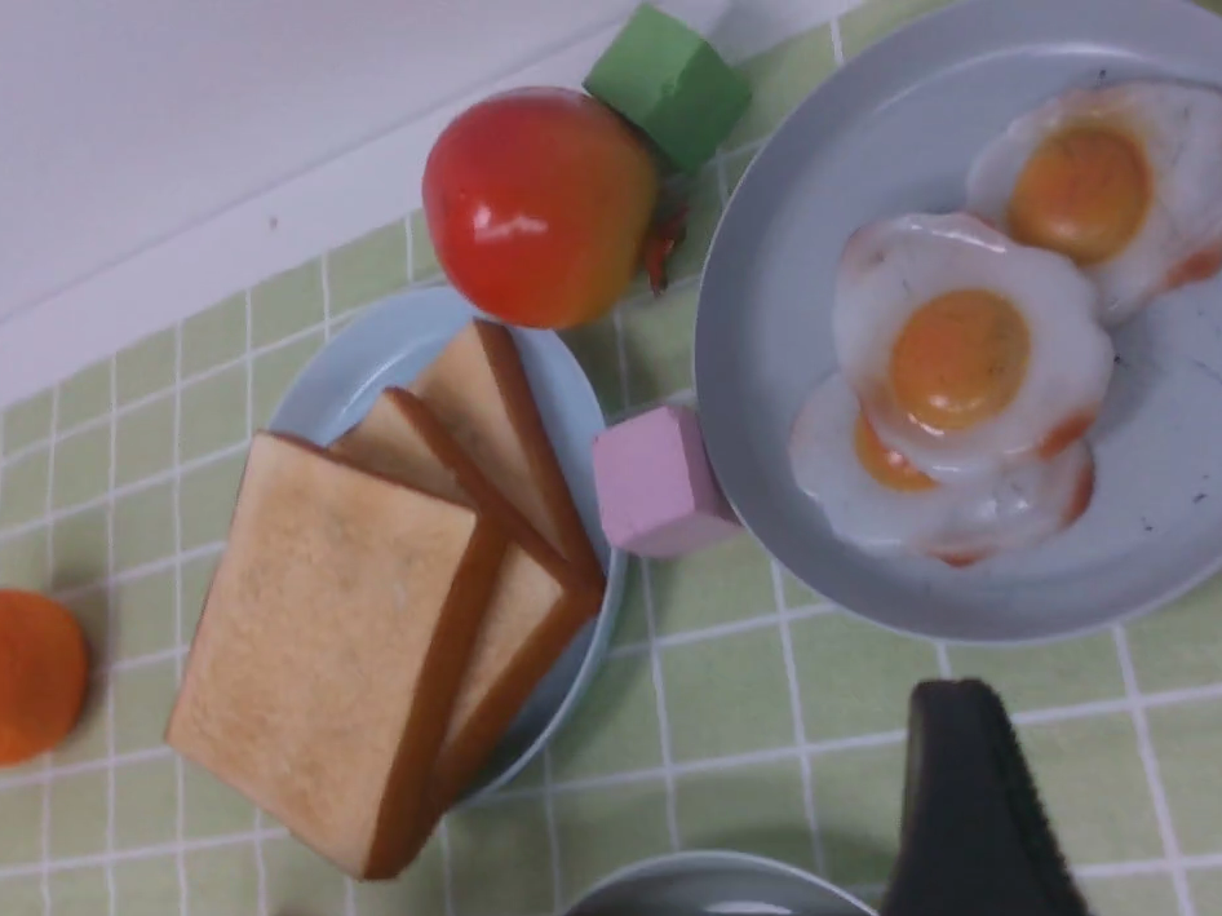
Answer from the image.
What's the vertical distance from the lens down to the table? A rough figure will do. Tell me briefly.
The lens's height over the table is 321 millimetres.
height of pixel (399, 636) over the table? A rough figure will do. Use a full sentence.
Relative to the table, the height of pixel (399, 636) is 53 millimetres.
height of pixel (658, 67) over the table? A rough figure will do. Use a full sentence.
Relative to the table, the height of pixel (658, 67) is 34 millimetres.
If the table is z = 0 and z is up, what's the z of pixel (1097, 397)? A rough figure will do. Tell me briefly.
Pixel (1097, 397) is 19 millimetres above the table.
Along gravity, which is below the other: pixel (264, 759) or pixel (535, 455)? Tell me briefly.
Of pixel (264, 759) and pixel (535, 455), pixel (535, 455) is lower.
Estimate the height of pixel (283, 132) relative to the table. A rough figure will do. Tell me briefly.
Measured up from the table, pixel (283, 132) is at 21 millimetres.
